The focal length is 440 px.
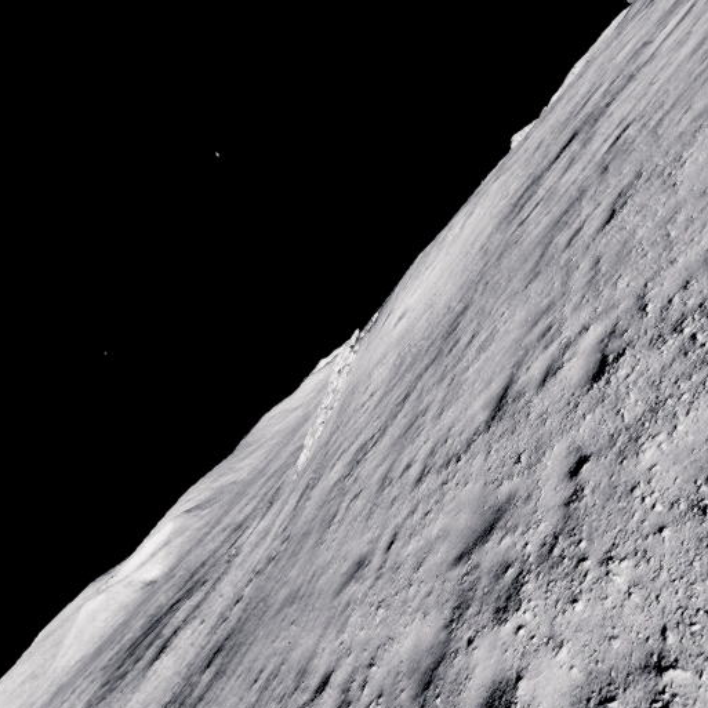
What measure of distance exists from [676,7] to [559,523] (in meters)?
19.3

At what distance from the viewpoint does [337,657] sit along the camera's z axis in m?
6.63

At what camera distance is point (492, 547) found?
4858mm

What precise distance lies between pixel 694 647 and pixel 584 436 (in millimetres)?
2386

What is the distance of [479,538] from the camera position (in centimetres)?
518

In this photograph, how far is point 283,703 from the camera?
24.2ft

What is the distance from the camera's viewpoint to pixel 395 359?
61.0 ft

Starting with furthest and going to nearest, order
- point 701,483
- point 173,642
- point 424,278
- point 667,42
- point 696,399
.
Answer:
point 173,642 → point 424,278 → point 667,42 → point 696,399 → point 701,483

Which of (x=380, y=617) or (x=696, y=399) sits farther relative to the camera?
(x=380, y=617)

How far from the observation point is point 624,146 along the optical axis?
9681 millimetres

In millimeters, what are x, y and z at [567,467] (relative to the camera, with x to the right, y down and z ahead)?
(2315, 1224, 4535)

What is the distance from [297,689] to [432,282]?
16746mm

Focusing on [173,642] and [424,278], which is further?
[173,642]

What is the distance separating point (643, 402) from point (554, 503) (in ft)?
4.39

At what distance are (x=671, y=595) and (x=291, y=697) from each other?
6950mm

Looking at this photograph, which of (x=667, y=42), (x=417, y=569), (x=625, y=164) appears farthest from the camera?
(x=667, y=42)

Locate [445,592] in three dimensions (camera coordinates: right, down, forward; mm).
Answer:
(1128, 2918, 5130)

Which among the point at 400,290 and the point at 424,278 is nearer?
the point at 424,278

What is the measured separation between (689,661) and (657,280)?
4.25 m

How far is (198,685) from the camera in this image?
1491 cm

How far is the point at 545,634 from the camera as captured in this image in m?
3.45

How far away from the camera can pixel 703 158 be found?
6.16m

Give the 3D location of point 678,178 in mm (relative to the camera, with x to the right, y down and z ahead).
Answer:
(4828, -2576, 6443)
